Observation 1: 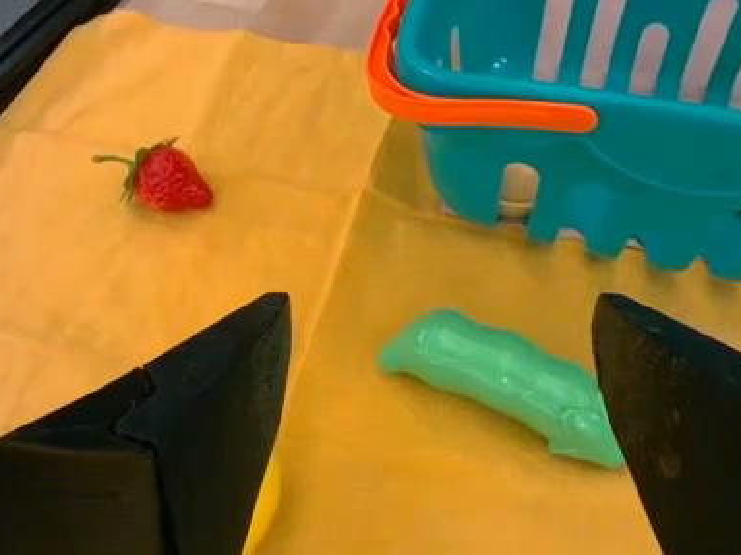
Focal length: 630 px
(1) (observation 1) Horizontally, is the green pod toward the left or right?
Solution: right
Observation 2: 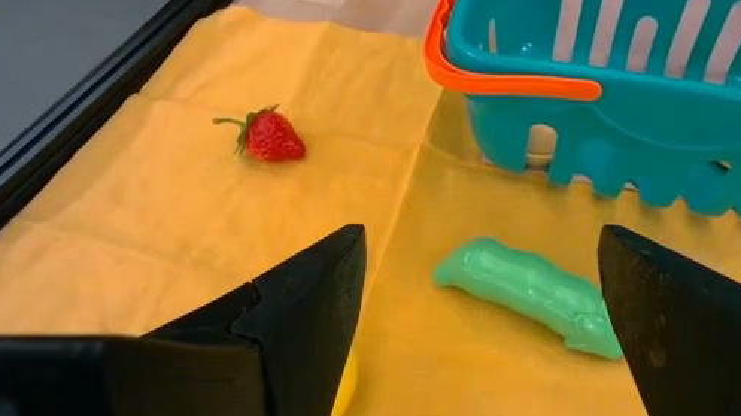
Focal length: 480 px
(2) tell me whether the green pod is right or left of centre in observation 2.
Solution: right
